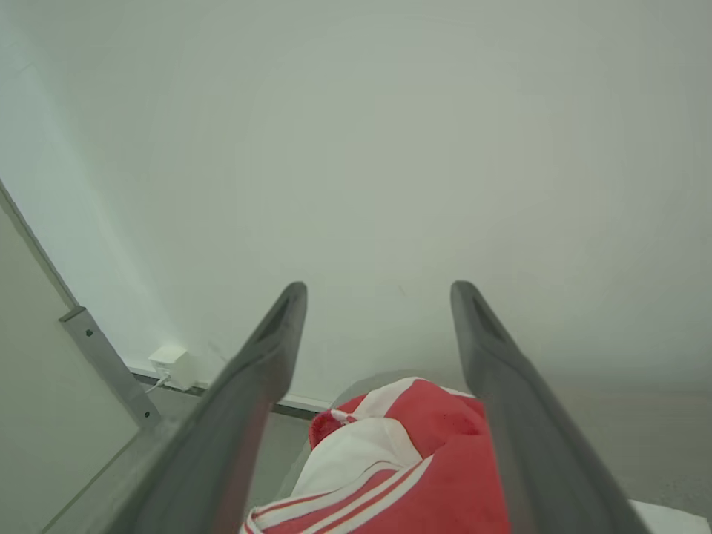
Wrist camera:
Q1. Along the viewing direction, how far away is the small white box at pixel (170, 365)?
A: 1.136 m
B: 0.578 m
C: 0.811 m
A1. C

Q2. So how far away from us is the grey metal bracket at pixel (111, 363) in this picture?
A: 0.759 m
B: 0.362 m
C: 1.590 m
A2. A

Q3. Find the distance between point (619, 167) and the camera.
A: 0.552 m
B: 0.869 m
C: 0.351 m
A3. C

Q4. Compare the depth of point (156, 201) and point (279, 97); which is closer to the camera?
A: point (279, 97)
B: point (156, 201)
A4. A

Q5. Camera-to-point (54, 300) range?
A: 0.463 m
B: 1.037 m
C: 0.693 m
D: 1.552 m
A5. C

